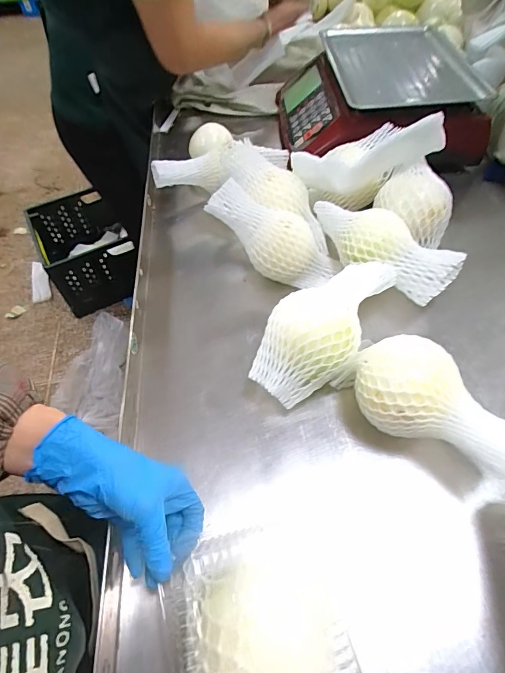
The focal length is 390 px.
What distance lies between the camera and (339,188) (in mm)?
581

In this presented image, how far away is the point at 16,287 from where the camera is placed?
1.902 meters

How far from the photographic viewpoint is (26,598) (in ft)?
0.752

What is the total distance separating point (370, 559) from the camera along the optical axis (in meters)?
0.377

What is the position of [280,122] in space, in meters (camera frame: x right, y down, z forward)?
(0.060, -0.459, 0.827)

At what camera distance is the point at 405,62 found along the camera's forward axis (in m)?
0.834

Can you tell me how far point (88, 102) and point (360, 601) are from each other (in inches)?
38.86

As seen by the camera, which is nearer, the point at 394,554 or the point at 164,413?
the point at 394,554

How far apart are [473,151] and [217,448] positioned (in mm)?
667

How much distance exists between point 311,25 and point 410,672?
54.14 inches

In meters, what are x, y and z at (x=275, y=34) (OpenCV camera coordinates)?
(0.050, -0.660, 0.843)

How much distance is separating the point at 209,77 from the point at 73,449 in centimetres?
87.3

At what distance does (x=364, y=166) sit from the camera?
54.2 cm

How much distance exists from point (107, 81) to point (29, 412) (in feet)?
2.574

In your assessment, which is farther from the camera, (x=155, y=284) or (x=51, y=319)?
(x=51, y=319)

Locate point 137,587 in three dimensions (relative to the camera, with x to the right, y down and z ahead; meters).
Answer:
(-0.147, 0.321, 0.493)

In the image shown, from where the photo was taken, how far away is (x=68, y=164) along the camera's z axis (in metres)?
2.482

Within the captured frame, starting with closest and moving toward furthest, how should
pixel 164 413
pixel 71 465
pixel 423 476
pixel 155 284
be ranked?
pixel 71 465 < pixel 423 476 < pixel 164 413 < pixel 155 284

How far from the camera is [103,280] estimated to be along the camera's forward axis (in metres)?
1.675

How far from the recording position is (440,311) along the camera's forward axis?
0.525m

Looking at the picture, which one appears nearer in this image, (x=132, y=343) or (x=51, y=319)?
(x=132, y=343)

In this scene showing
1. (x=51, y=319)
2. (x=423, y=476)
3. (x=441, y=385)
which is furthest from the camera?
(x=51, y=319)

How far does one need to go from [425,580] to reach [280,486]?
159mm
